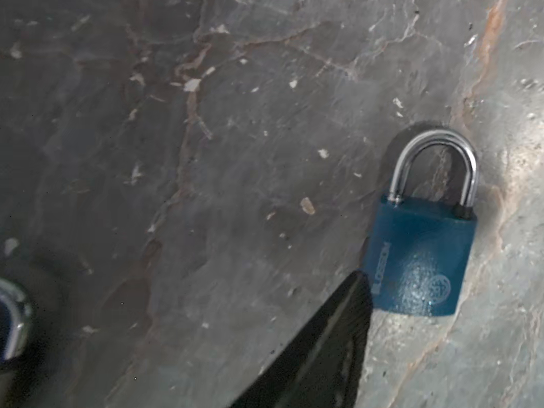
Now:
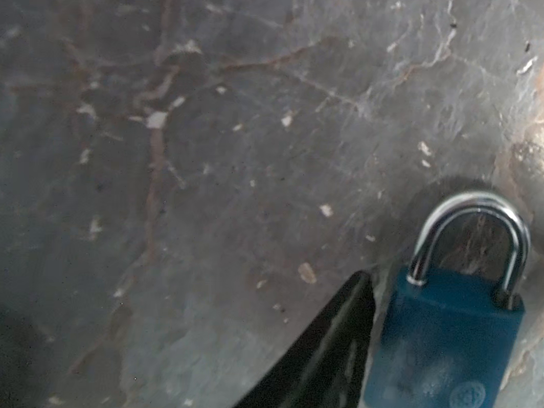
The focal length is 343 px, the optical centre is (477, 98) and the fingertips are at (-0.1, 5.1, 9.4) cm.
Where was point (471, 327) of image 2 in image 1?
[437, 231]
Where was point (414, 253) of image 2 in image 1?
[393, 180]
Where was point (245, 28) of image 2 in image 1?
[263, 15]
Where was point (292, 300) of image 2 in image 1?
[295, 229]
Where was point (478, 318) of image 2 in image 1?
[443, 224]
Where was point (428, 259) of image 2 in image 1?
[403, 183]
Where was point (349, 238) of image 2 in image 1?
[341, 175]
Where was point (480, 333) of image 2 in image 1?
[445, 236]
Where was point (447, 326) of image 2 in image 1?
[420, 231]
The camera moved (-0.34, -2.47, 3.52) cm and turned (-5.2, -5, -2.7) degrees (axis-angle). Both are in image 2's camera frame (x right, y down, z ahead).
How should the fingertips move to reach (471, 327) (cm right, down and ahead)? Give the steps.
Same point in image 1: (437, 231)
Lens distortion: small
Corrected for the turn = (437, 231) rotated by (5.2, 5, 2.7) degrees = (463, 194)
Parallax in y = 194 − 327 = -133 px
Pixels from centre = 194 − 98 = 96 px
Depth = (focal length × move down − pixels from centre × move ahead) / parallax = (343 × (-2.47) − 96 × 3.52) / (-133) = (-847.21 − 337.92) / (-133) = -1185.13 / (-133) = 8.9 cm
Right of the camera ≈ -0.2 cm
Down from the camera ≈ 5.6 cm
Offset = (right, down, depth) − fingertips = (-0.2, 5.6, 8.9) − (-0.1, 5.1, 9.4) = (-0.1, 0.5, -0.5) cm
Between the fingers? yes
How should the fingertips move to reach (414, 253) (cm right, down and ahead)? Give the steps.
Same point in image 1: (393, 180)
Lens distortion: small
Corrected for the turn = (393, 180) rotated by (5.2, 5, 2.7) degrees = (422, 143)
Parallax in y = 143 − 253 = -110 px
Pixels from centre = 143 − 98 = 45 px
Depth = (focal length × move down − pixels from centre × move ahead) / parallax = (343 × (-2.47) − 45 × 3.52) / (-110) = (-847.21 − 158.4) / (-110) = -1005.61 / (-110) = 9.1 cm
Right of the camera ≈ -1.7 cm
Down from the camera ≈ 3.9 cm
Offset = (right, down, depth) − fingertips = (-1.7, 3.9, 9.1) − (-0.1, 5.1, 9.4) = (-1.6, -1.2, -0.3) cm
Between the fingers? maybe
